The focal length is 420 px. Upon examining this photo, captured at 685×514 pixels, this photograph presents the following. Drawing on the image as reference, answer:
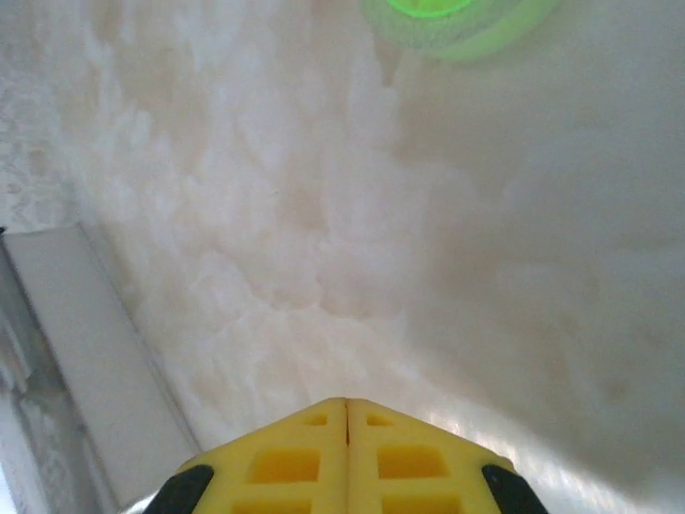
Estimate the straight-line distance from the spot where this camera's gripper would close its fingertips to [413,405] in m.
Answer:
0.025

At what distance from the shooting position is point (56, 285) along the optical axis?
0.218 metres

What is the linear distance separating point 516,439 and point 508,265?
4.0cm

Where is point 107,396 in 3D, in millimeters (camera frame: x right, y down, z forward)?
(-109, 63, 194)

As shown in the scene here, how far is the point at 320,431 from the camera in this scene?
0.075m

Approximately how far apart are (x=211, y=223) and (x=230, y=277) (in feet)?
0.072

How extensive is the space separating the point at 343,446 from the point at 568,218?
0.058 metres

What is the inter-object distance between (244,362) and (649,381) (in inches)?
4.98

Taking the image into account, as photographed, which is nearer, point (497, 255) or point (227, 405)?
point (497, 255)

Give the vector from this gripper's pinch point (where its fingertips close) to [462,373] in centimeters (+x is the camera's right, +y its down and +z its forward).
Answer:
(2.8, -0.9, 0.6)

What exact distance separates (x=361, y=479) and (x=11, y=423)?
0.338 metres

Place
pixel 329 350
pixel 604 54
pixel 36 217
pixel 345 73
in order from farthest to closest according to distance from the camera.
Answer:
pixel 36 217 → pixel 329 350 → pixel 345 73 → pixel 604 54

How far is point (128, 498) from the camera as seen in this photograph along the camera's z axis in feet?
0.563

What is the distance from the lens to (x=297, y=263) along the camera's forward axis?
0.428 ft

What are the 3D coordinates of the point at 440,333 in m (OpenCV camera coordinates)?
(0.024, 0.017, 0.101)

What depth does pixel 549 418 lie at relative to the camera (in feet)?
0.287

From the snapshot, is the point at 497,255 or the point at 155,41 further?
the point at 155,41

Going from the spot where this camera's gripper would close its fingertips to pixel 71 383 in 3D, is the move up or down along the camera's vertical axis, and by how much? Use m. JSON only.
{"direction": "down", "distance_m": 0.020}

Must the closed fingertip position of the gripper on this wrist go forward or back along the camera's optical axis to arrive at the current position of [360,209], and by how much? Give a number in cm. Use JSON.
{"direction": "forward", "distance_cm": 1.7}

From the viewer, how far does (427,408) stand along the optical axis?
108 millimetres

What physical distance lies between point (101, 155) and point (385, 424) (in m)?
0.209

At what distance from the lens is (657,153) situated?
0.068m

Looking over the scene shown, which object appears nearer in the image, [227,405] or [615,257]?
[615,257]

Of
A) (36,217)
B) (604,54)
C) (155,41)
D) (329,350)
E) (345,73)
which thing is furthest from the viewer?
(36,217)

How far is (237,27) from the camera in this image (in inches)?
5.13

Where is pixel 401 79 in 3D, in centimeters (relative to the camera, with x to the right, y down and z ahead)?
(1.4, -4.2, 9.6)

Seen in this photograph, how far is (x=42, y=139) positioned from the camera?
0.273 metres
